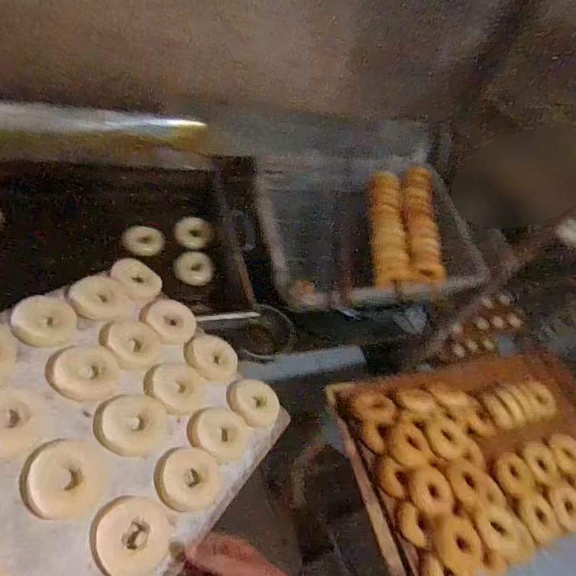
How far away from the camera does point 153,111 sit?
3.664 feet

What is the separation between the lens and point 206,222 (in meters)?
1.15

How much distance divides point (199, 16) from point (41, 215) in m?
0.61

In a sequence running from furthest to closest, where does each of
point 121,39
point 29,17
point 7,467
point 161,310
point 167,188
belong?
point 167,188
point 121,39
point 29,17
point 161,310
point 7,467

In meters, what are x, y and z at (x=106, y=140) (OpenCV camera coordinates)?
(-0.454, -0.370, 1.084)

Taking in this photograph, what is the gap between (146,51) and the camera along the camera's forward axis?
104.2 centimetres

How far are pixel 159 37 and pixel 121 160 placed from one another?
0.31 m

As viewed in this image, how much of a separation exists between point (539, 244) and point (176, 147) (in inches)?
41.44

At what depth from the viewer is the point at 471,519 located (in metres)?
0.83

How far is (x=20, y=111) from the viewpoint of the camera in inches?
37.98

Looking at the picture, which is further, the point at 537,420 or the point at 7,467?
the point at 537,420

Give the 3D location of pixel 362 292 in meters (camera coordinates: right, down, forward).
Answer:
(0.208, 0.014, 1.212)

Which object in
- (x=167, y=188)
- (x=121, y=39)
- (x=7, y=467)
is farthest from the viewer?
(x=167, y=188)

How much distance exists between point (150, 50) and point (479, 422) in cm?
119.1

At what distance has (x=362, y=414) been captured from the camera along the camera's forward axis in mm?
945

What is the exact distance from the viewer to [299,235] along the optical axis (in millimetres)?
1143

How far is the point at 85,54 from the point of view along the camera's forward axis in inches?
39.37

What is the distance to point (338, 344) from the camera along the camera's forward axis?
126.4cm

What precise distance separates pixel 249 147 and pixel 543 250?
34.84 inches

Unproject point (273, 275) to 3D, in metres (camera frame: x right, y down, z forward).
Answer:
(-0.040, -0.034, 1.167)

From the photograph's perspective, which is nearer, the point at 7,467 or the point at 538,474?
the point at 7,467

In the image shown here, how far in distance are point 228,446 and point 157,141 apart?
81.4cm

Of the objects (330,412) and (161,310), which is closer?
(161,310)
